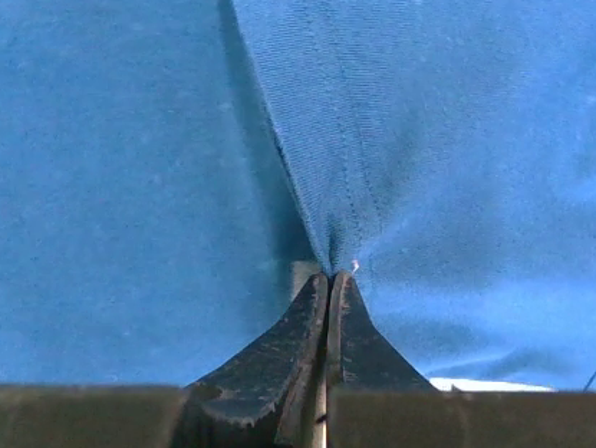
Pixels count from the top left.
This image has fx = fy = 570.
Range to the point at [312, 190]? around 17.6cm
Range to the point at [333, 223]? around 17.7cm
Range to the point at [336, 246]? around 17.9cm
Range to the point at [263, 207]? around 18.2cm
Range to the point at [376, 254]? around 18.2cm
Range to the point at [29, 81]? around 16.1cm
Please report the distance between the lens and the point at [141, 316]. around 18.8cm
